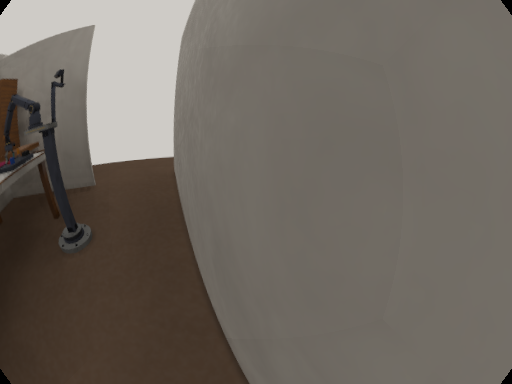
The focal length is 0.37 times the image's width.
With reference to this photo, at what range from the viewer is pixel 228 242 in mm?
440

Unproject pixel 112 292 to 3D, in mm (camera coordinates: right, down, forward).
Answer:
(-898, 629, 810)

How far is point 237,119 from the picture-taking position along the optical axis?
317 mm

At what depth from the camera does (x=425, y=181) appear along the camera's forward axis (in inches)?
3.12

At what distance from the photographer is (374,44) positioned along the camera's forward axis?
0.086 meters

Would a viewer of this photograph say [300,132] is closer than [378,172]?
No

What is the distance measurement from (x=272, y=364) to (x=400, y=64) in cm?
52.2

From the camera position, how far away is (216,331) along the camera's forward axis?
781 millimetres

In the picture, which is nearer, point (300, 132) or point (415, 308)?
point (415, 308)

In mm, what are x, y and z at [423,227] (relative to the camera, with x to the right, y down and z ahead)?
(103, 22, 81)

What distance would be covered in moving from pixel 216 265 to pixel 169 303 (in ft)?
1.958

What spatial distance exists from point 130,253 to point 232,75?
1.400 meters

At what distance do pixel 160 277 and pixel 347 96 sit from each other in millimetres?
1307

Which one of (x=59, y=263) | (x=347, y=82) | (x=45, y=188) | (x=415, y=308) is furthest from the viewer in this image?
(x=45, y=188)

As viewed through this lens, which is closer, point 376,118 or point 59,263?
point 376,118

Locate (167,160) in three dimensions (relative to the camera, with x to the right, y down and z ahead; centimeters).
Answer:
(-159.6, -56.8, 309.2)

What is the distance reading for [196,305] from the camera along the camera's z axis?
0.907m

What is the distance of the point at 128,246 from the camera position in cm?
119.5

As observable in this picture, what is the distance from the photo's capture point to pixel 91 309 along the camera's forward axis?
0.645m

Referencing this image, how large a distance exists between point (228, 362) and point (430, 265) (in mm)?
980

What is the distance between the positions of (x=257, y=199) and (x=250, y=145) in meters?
0.083

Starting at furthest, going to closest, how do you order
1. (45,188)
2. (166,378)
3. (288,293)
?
(45,188) → (166,378) → (288,293)

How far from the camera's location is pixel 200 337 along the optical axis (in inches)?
28.77
